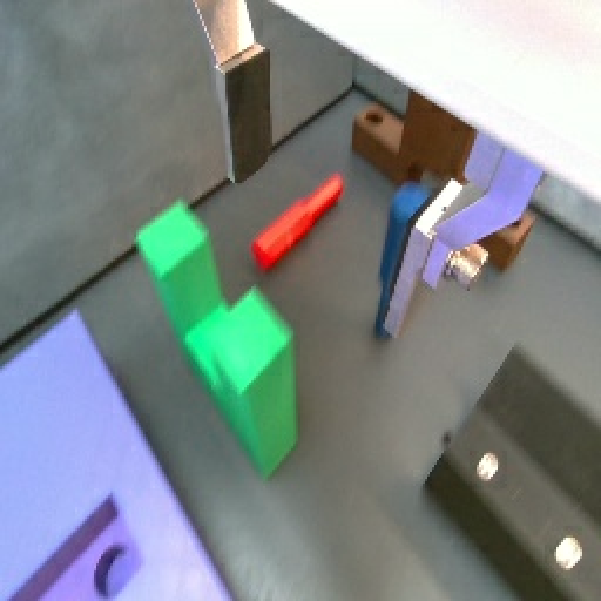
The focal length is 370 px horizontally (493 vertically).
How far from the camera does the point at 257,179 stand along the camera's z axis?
1.251 ft

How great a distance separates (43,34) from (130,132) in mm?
80

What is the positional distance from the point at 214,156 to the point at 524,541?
0.335m

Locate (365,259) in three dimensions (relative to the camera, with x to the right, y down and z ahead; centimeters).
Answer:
(6.4, -2.9, 32.7)

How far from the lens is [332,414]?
0.262 m

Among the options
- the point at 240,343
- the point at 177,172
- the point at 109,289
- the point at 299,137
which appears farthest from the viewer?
the point at 299,137

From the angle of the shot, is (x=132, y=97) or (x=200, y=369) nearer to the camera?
(x=200, y=369)

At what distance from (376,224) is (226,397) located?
0.676ft

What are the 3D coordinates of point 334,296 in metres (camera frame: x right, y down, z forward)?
(0.035, -0.004, 0.309)

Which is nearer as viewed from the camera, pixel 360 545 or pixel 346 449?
pixel 360 545

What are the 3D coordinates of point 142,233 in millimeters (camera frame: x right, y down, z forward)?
(-86, -30, 209)

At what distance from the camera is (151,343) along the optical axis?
0.294m

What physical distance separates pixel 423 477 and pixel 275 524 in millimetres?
98

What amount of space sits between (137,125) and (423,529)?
1.092ft

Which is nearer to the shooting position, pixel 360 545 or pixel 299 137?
pixel 360 545

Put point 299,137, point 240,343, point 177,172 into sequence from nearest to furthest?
point 240,343 < point 177,172 < point 299,137

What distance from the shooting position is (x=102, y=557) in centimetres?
19.5

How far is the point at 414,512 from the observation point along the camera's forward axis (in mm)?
230

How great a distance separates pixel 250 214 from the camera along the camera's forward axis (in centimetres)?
35.8

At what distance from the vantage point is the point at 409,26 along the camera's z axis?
70 millimetres

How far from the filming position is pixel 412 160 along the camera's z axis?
1.107 ft

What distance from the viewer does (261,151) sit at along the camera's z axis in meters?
0.144

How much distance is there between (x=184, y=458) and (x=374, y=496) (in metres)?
0.128
